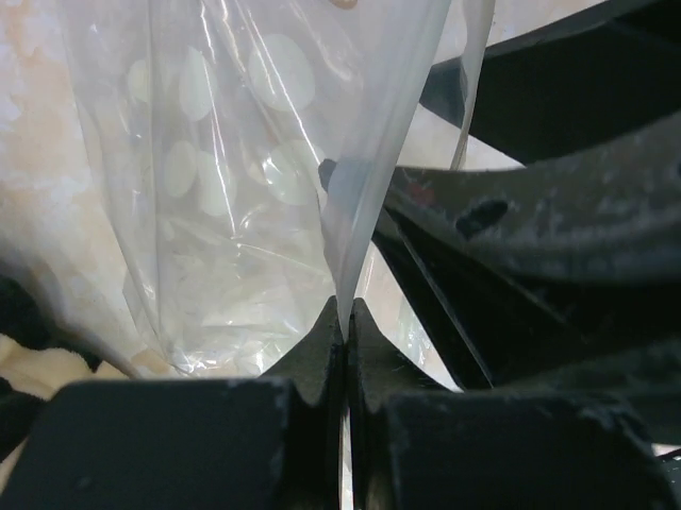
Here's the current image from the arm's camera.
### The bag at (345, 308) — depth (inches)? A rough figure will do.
5 inches

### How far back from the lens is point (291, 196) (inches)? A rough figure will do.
11 inches

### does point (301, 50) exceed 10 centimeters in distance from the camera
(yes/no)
yes

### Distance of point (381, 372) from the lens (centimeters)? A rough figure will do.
8 centimeters

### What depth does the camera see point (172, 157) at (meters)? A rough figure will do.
0.28 meters

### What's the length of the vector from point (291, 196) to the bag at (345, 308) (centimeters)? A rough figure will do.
16 centimeters

